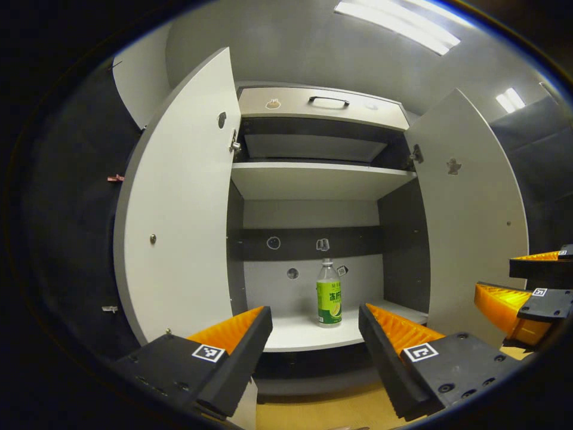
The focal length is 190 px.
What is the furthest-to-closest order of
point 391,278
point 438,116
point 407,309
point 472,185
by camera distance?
point 391,278 → point 407,309 → point 438,116 → point 472,185

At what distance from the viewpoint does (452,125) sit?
255 millimetres

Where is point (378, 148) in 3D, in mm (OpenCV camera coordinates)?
(314, -269, 575)

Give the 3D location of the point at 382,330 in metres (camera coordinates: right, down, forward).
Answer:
(0.060, 0.087, 0.092)

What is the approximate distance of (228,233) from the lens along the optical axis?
439 mm

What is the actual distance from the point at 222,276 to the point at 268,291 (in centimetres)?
31.5

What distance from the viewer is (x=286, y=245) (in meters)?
0.626

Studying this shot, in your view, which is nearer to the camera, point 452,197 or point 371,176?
point 452,197

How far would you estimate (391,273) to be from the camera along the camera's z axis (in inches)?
21.79

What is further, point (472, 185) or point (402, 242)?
point (402, 242)

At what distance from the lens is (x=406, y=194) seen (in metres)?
0.489

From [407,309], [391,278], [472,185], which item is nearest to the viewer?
[472,185]

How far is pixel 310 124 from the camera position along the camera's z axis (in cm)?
47.6

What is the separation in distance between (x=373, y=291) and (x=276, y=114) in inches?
28.64

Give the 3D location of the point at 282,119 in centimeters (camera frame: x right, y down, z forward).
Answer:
(-2.1, -28.9, 45.6)

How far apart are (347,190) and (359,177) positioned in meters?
0.106

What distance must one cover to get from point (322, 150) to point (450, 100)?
458mm

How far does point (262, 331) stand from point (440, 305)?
1.407ft

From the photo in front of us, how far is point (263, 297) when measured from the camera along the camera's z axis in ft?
1.920

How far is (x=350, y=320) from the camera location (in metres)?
0.452

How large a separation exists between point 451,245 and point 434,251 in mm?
60

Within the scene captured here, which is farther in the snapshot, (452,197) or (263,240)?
(263,240)

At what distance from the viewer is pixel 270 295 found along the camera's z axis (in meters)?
0.587
